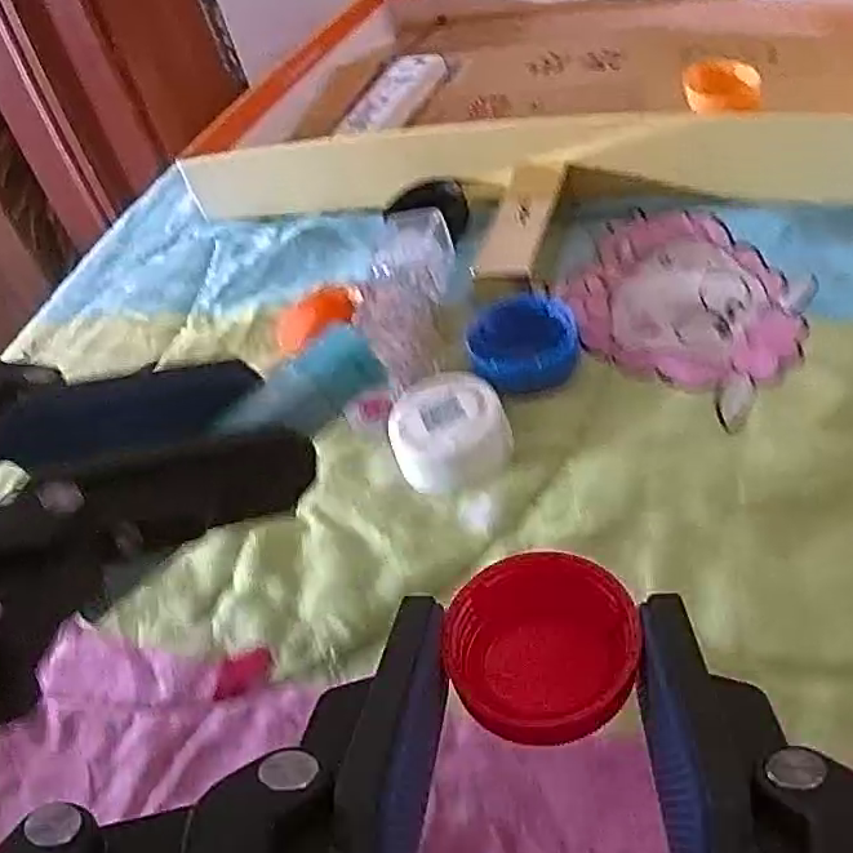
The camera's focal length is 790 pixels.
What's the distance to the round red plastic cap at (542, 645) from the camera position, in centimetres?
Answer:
11.7
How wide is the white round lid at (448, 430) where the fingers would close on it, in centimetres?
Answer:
3.0
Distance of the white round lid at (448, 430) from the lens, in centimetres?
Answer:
19.4
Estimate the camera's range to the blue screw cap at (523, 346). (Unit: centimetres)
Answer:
22.6
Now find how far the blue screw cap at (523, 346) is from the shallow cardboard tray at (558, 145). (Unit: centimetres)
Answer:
8.1
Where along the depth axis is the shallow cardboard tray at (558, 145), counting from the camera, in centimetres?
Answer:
26.1
